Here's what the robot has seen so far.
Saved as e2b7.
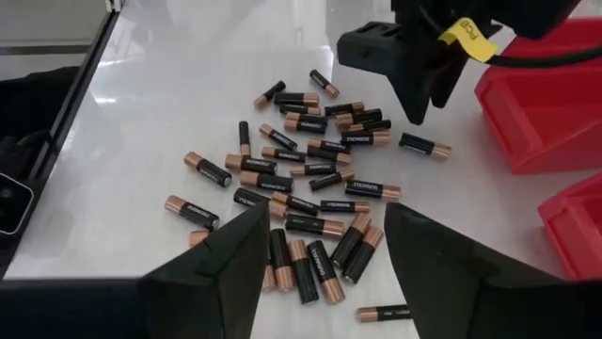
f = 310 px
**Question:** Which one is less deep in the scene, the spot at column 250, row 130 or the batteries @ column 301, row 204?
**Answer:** the batteries @ column 301, row 204

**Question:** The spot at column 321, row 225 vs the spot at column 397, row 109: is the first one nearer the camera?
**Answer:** yes

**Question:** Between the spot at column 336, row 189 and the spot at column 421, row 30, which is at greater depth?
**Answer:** the spot at column 336, row 189

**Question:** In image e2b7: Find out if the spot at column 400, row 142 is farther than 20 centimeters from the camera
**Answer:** yes

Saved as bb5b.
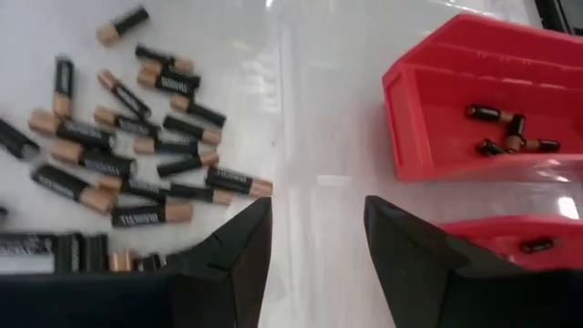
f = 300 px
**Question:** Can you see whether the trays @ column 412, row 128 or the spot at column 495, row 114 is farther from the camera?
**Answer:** the spot at column 495, row 114

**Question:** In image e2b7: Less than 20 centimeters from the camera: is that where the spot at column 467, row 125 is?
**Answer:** no

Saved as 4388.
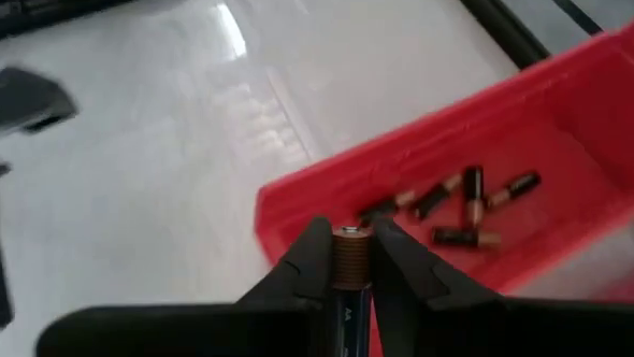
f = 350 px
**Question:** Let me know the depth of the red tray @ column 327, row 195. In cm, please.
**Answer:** roughly 22.1 centimeters

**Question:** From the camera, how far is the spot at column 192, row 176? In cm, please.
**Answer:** roughly 29.9 centimeters

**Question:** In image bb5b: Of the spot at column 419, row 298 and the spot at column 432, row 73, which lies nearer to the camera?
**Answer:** the spot at column 419, row 298

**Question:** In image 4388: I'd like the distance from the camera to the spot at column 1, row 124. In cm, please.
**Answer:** roughly 13.8 centimeters

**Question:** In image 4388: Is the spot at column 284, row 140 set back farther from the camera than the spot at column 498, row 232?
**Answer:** yes

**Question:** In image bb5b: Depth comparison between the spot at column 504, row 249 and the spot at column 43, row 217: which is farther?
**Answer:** the spot at column 504, row 249

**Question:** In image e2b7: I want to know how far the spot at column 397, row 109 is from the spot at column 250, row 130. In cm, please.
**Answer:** roughly 16.3 centimeters

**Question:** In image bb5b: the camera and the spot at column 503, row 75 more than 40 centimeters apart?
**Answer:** no

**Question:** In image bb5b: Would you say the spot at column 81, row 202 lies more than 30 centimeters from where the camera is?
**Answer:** no

